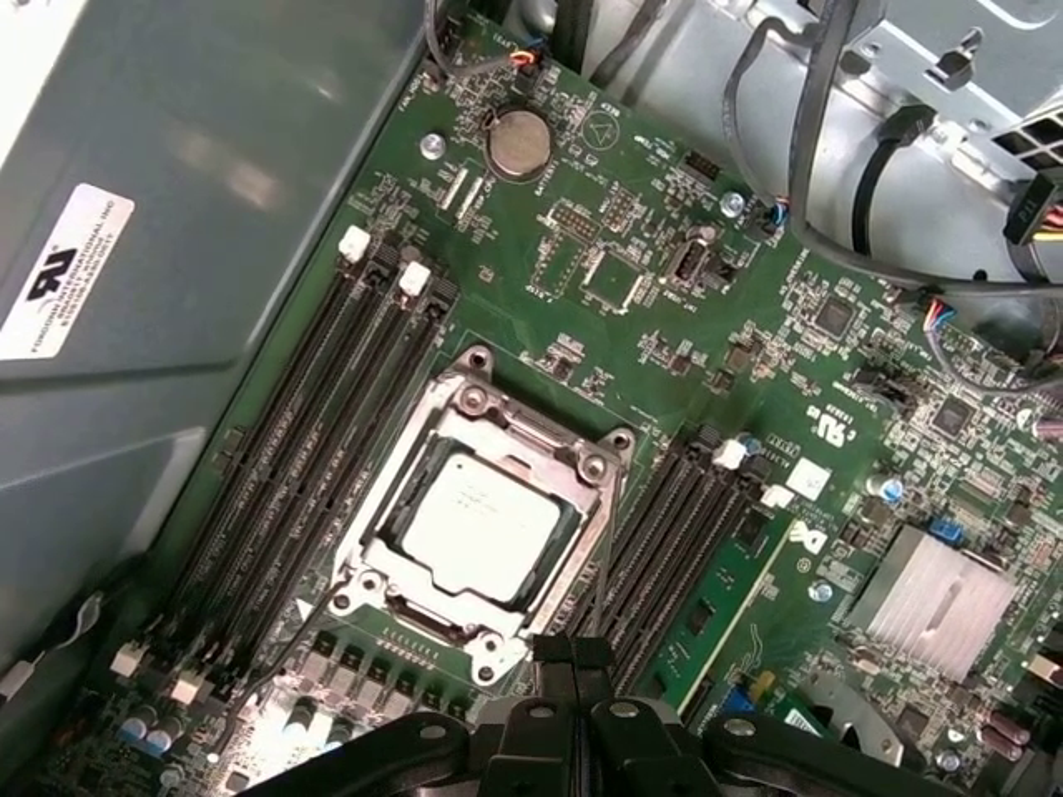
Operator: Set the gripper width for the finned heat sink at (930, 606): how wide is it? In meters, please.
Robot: Approximately 0.047 m.
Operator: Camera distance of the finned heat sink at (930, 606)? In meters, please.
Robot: Close to 0.230 m.
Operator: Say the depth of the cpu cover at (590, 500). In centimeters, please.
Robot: The cpu cover at (590, 500) sits about 22.0 cm away.
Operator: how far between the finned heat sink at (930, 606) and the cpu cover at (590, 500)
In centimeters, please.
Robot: Around 12.8 cm, point to point.
